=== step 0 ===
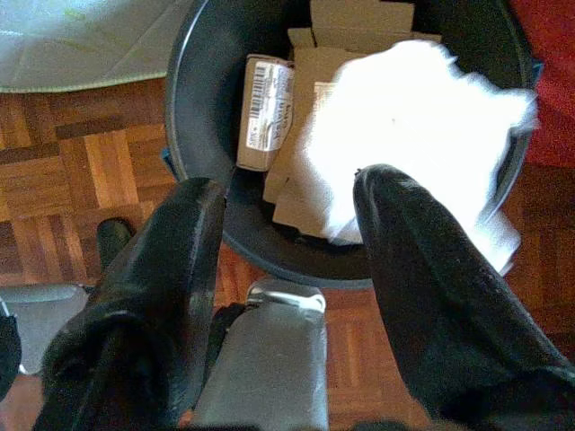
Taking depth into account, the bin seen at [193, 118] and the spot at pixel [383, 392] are 63.0 cm apart.
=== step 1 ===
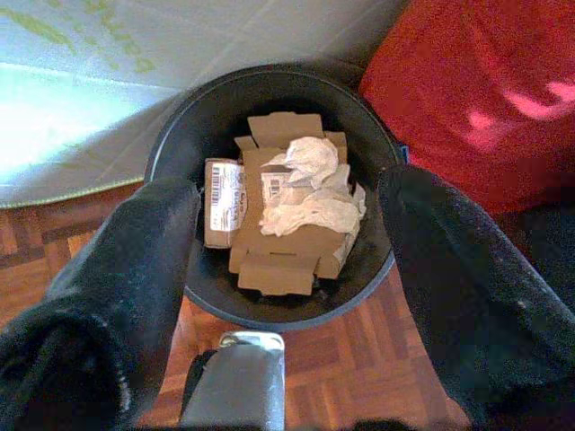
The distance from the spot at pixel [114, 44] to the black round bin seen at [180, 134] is 16.3 cm.
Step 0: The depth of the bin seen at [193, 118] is 34.0 cm.
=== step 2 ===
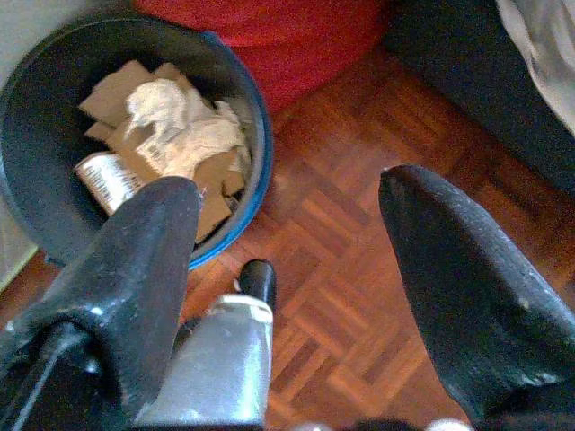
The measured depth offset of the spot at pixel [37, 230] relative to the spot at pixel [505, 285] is 34.5 cm.
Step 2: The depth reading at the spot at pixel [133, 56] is 43.4 cm.
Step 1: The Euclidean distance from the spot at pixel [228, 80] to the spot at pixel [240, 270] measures 24.7 cm.
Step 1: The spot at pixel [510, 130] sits 31.0 cm from the camera.
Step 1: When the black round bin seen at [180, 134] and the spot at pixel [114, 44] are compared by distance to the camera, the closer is the spot at pixel [114, 44].
